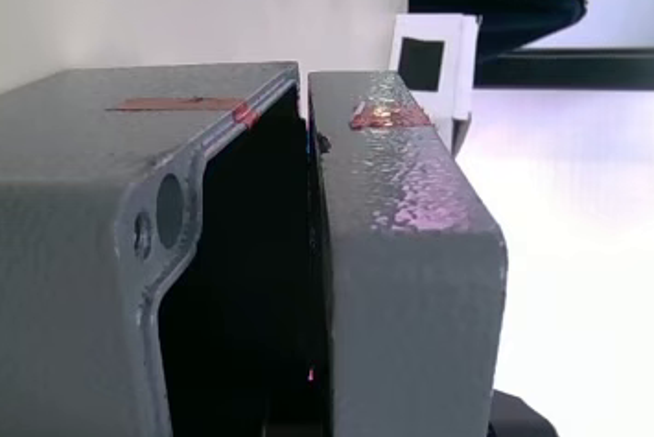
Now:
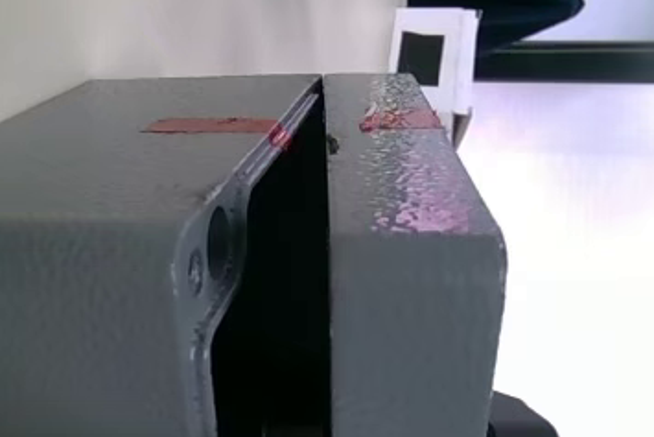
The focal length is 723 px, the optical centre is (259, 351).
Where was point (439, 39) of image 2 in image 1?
[439, 45]
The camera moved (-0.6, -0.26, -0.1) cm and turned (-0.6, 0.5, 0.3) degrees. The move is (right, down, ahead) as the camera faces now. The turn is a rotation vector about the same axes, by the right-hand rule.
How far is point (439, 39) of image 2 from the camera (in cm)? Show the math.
Match in image 1: (439, 45)
Lens distortion: small
Corrected for the turn = (439, 45) rotated by (0.6, -0.5, -0.3) degrees = (431, 36)
Disparity in x = 431 - 439 = -8 px, too small to triangulate
Depth by eye ≈ 55.7 cm
